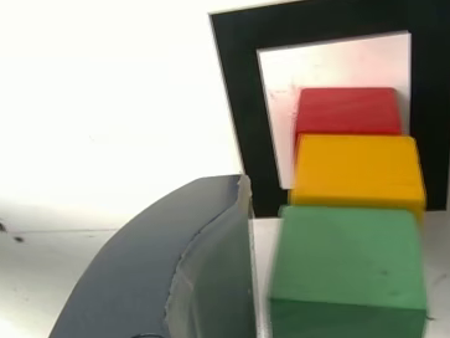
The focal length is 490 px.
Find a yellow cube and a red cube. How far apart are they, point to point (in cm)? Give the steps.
Yellow cube: at (342, 170), depth ≈ 15.8 cm
Red cube: at (335, 111), depth ≈ 19.1 cm
Offset in the image plane ≈ 2.7 cm
Depth offset = 19.1 - 15.8 = 3.3 cm
Straight-line distance = √(offset in the image plane² + depth offset²) = √(2.7² + 3.3²) = 4.3 cm
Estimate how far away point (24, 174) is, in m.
0.271
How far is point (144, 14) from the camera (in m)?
0.203
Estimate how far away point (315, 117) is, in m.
0.189
